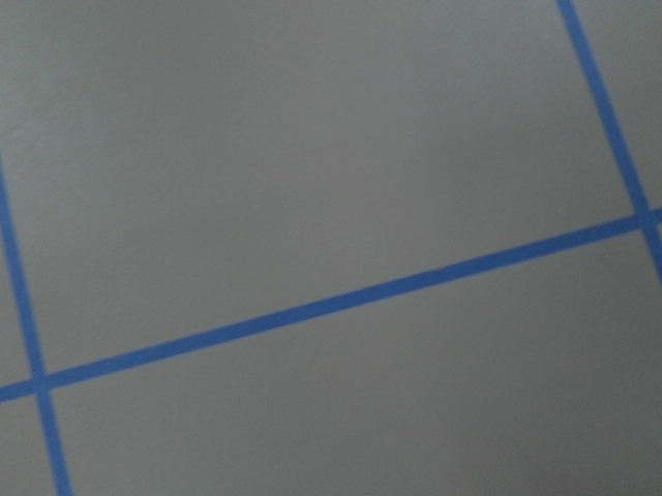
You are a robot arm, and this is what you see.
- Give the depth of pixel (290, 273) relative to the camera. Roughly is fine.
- Roughly 12 inches
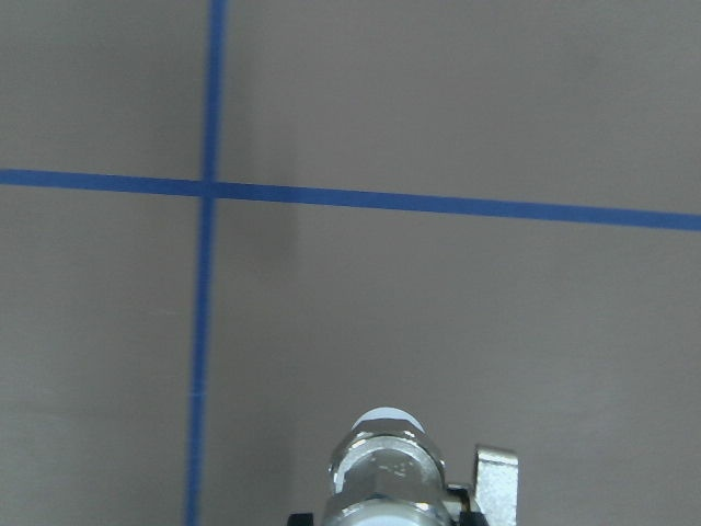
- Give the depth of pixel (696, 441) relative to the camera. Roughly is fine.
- Roughly 13 inches
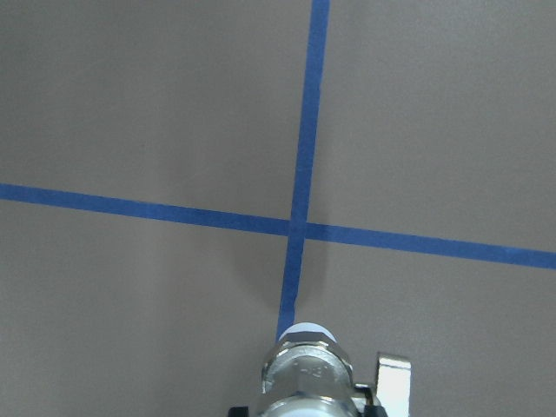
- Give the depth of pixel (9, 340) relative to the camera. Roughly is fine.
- Roughly 10 inches
